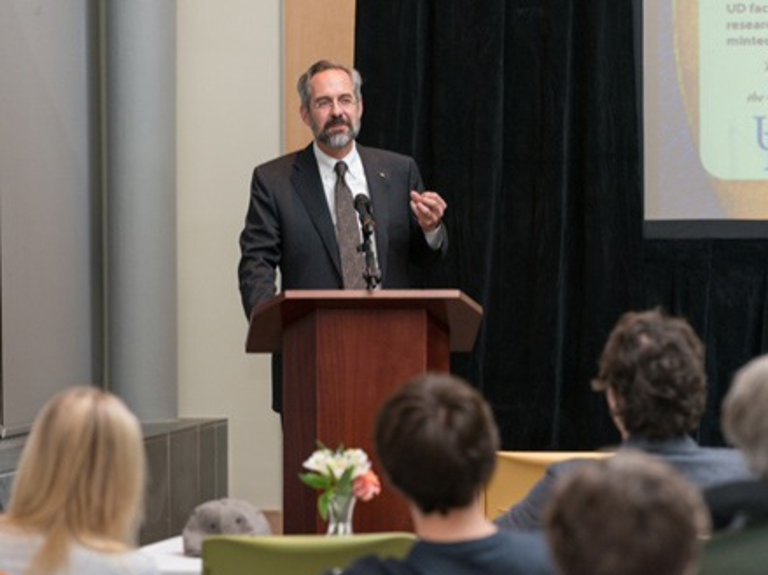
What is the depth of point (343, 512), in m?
5.142
